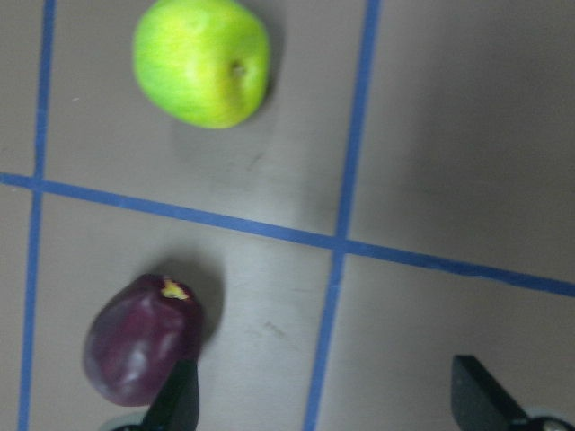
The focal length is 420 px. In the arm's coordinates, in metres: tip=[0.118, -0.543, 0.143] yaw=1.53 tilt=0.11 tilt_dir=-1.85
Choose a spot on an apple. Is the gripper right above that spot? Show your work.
Apple: at (200, 49)
Where the gripper would land: (330, 275)
Error right in the image ≈ -0.069 m
Error up in the image ≈ 0.145 m
Image right, in the arm's axes = (cos(yaw), sin(yaw)) = (cos(1.53), sin(1.53)) = (0.041, 0.999)
Image up, in the arm's axes = (-sin(yaw), cos(yaw)) = (-0.999, 0.041)
Move = error right × image right + error up × image up = -0.069 × (0.041, 0.999) + 0.145 × (-0.999, 0.041) = (-0.148, -0.063) m
New position = tip + move = (0.118, -0.543) + (-0.148, -0.063) = (-0.030, -0.606) m
Length of the move = √((-0.148)² + (-0.063)²) = 0.161 m
Lined up (within 0.02 m)? 0.161 ≥ 0.02, so no
